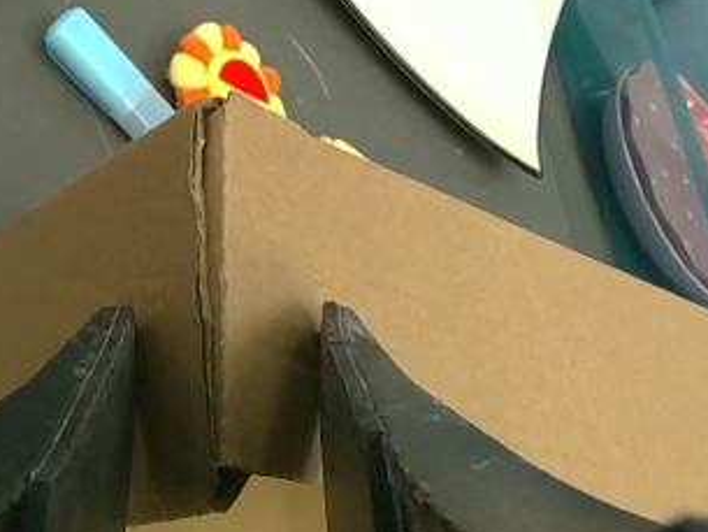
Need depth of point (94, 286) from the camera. 156 mm
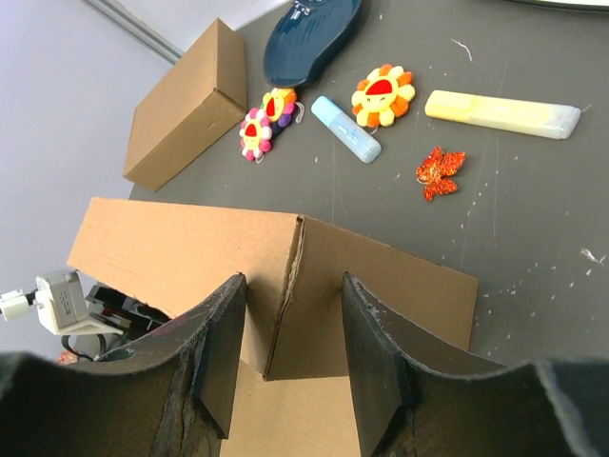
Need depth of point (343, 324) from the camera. 145 mm
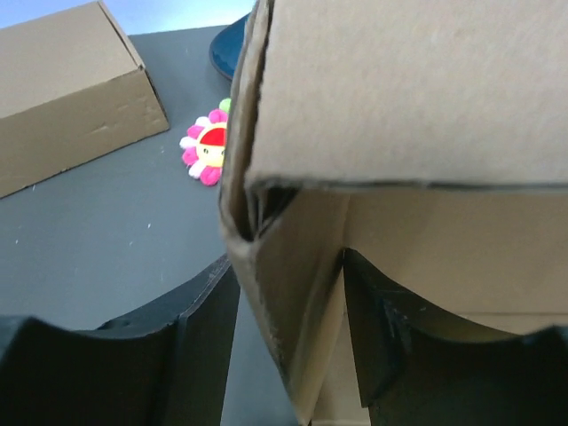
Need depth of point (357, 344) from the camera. 118 mm
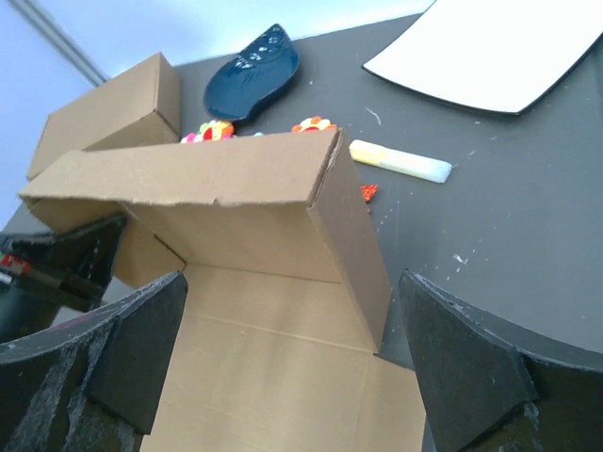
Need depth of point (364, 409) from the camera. 296 mm
